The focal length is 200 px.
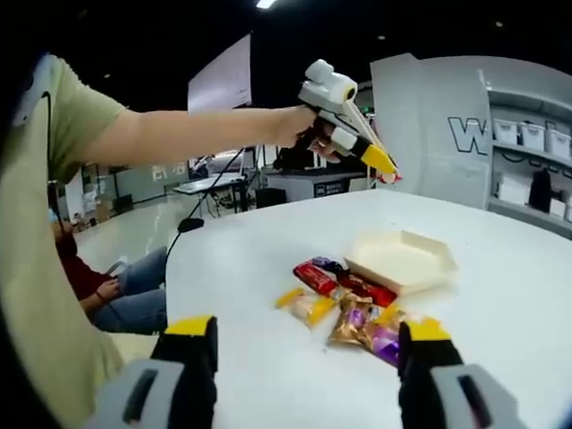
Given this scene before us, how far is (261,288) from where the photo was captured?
30.1 cm

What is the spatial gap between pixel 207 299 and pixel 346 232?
0.366 m

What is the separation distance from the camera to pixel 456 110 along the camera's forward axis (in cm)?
155.6

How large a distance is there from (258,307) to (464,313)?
0.289m

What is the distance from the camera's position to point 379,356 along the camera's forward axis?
15.1 centimetres

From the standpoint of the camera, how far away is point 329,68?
0.233m

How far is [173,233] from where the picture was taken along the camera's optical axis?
2.008 feet

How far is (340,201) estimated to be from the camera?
874 mm

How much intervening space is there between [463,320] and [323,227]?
1.393 feet

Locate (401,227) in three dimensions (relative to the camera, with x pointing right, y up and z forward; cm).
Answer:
(32.0, -3.2, 49.9)

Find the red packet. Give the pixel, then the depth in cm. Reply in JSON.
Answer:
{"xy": [396, 177], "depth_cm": 25.1}

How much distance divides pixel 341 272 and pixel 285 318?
0.394ft

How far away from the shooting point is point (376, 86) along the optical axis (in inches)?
88.71

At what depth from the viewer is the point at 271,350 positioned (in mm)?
182

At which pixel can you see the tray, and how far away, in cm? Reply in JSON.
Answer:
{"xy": [402, 259], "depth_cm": 32.9}

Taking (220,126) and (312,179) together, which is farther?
(312,179)

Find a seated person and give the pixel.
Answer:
(122, 295)

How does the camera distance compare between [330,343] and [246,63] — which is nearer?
[330,343]

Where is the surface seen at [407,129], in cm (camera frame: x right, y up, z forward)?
(152.1, 113.4, 211.4)
